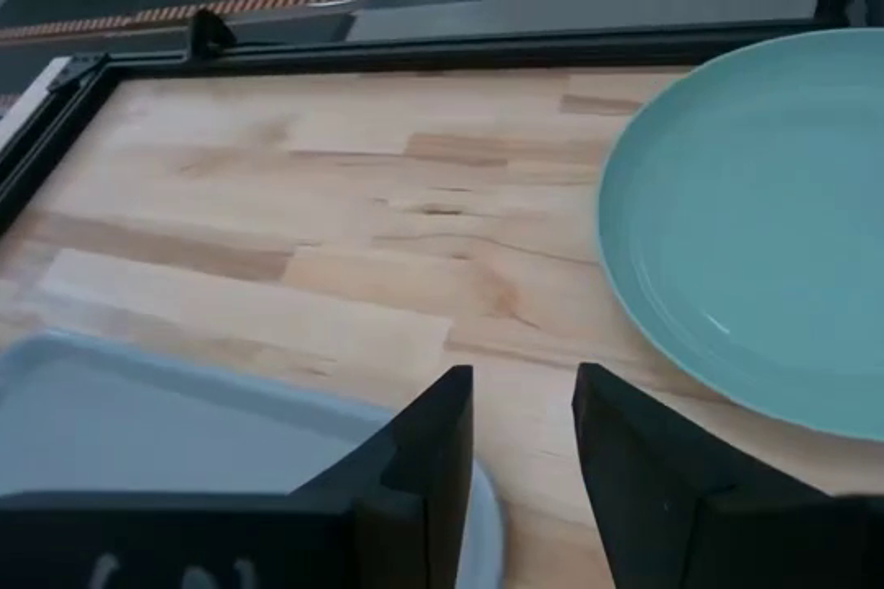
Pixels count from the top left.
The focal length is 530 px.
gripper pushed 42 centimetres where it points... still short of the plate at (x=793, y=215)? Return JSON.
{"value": false}

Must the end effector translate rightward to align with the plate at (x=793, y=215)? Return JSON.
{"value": true}

